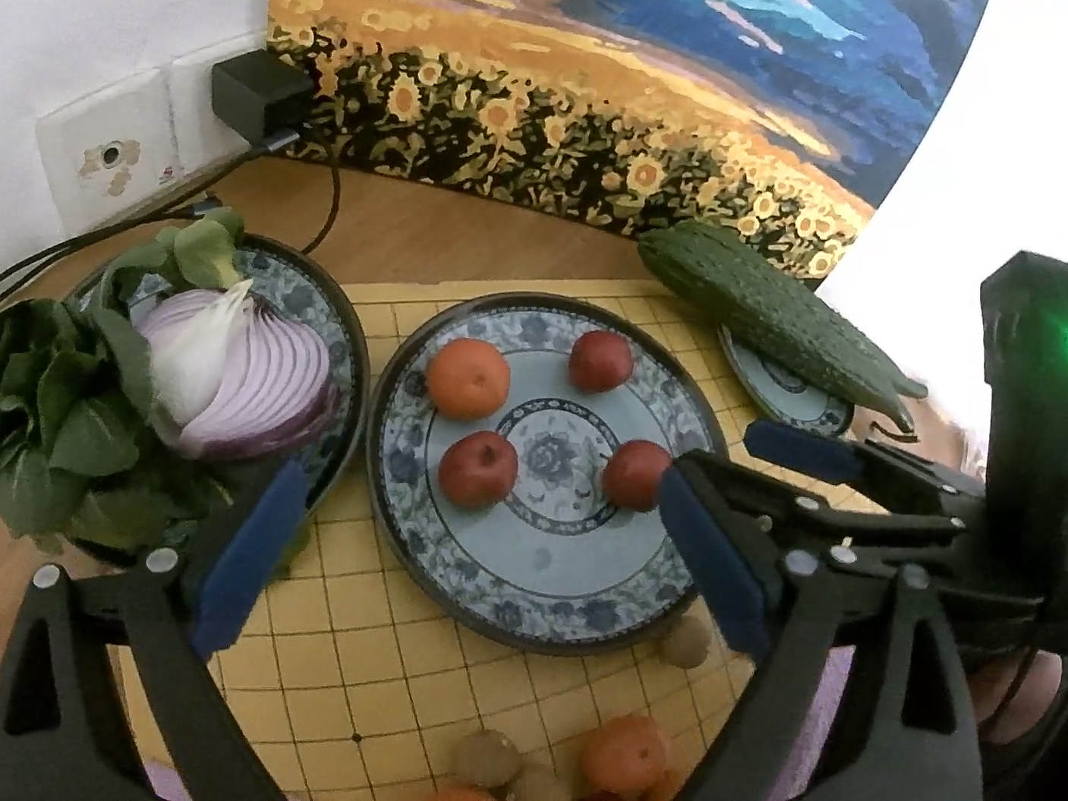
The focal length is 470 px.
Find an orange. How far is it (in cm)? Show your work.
Position in the image: (466, 375)
Edge pixels: (426, 379), (509, 379)
Size in pixels = 509 − 426 = 83 px
True size ≈ 3.4 cm
Distance = focal length × true size ÷ size in pixels = 470 × 3.4 ÷ 83 = 19.3 cm
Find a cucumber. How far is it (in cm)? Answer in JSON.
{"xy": [707, 265], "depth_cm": 24.9}
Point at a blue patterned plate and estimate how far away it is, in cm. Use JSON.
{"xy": [550, 570], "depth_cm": 17.1}
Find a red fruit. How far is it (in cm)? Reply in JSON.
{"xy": [634, 471], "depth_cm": 18.0}
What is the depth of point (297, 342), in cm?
16.0
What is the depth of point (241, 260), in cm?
22.1
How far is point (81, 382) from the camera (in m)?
0.099
